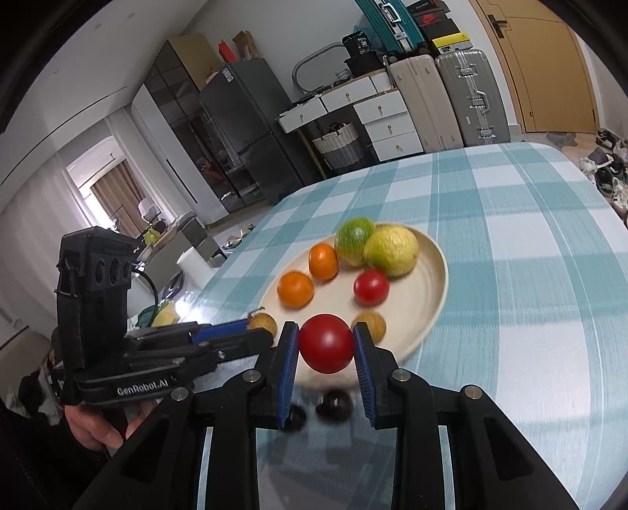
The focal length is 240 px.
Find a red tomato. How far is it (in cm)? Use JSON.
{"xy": [327, 348], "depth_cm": 11.5}
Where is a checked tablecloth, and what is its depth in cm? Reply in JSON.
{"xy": [530, 298], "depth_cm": 14.5}
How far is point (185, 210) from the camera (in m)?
3.08
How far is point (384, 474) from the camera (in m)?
0.11
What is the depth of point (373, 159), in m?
1.80
